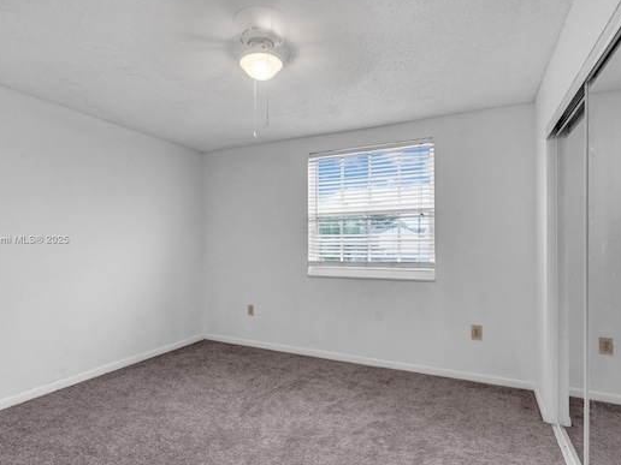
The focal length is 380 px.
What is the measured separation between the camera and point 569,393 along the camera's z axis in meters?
2.19

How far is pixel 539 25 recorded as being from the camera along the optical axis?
2.06 meters

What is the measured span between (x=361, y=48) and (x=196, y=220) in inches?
119

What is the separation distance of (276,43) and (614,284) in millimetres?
1921

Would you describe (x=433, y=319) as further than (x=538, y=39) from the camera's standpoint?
Yes

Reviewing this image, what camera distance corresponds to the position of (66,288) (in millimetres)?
3131

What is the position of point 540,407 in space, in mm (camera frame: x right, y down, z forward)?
(1608, 1231, 2691)

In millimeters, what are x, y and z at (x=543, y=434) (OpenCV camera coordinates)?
(1428, 1244, 2361)

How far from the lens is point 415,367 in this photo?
352 cm

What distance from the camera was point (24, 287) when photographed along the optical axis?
9.28ft

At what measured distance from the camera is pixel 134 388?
305 centimetres

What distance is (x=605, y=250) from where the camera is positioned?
60.8 inches

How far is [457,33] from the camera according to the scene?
6.94 ft

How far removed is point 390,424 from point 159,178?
3251mm

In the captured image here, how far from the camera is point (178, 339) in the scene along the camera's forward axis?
4.26 meters

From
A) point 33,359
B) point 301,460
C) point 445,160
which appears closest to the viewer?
point 301,460

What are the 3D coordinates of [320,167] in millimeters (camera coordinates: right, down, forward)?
(104, -685, 4059)

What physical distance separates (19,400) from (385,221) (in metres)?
3.33

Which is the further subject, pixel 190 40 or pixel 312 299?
pixel 312 299

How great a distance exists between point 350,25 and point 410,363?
2848 millimetres

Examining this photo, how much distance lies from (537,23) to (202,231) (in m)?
3.79

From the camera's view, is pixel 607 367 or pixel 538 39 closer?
pixel 607 367

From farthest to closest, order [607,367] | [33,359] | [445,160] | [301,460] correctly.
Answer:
1. [445,160]
2. [33,359]
3. [301,460]
4. [607,367]
